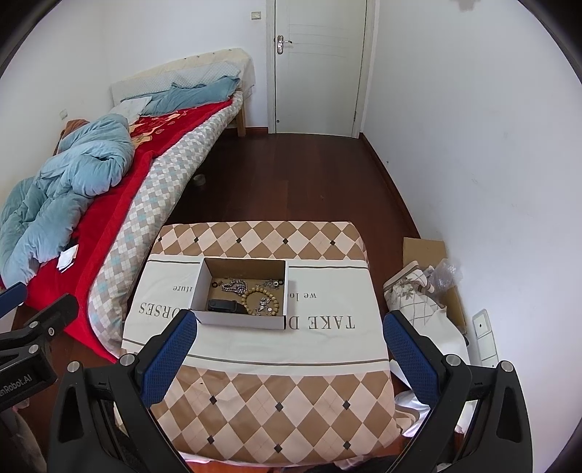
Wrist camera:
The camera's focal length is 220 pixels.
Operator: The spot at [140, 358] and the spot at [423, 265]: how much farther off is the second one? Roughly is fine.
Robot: Around 73 centimetres.
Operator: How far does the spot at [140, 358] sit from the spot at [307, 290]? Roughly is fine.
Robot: Around 43 centimetres.
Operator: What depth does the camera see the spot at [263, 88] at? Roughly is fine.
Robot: Around 172 centimetres.
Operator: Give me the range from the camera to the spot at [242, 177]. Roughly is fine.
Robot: Around 154 centimetres.
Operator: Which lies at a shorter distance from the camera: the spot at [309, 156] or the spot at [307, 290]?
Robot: The spot at [307, 290].
